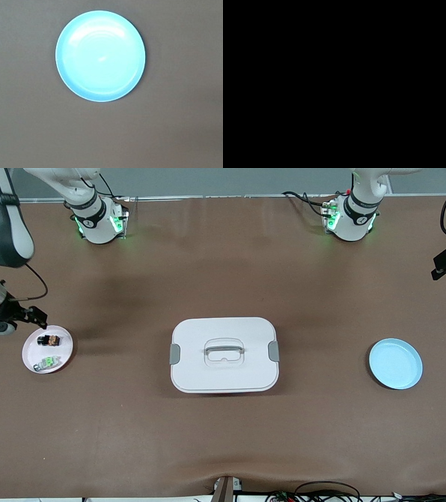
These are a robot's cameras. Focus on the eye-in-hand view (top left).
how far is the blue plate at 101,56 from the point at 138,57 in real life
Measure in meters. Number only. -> 0.077
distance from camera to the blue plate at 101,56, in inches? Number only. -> 24.5
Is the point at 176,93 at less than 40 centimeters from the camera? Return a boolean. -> false
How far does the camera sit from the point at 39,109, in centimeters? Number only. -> 65.9
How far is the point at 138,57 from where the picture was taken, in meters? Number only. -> 0.605
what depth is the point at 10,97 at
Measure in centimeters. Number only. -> 66.6
